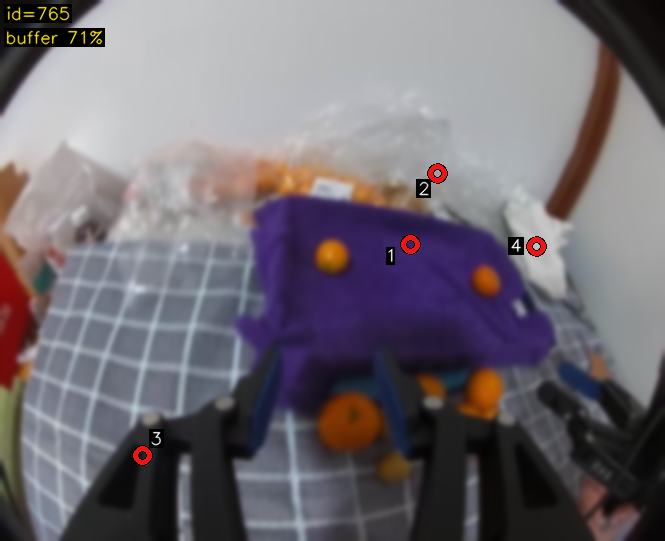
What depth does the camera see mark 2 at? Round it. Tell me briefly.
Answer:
Relative to the camera, mark 2 sits at a depth of 15 inches.
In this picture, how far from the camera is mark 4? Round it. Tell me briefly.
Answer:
In this image, the depth of mark 4 is roughly 13 inches.
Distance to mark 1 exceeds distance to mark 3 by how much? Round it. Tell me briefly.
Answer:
Relative to mark 3, mark 1 is further back by 11 inches.
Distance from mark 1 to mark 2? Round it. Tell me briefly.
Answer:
Mark 2 and mark 1 sit about 6 inches from each other.
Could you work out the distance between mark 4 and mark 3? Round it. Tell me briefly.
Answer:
Between mark 4 and mark 3, the distance is 20 inches.
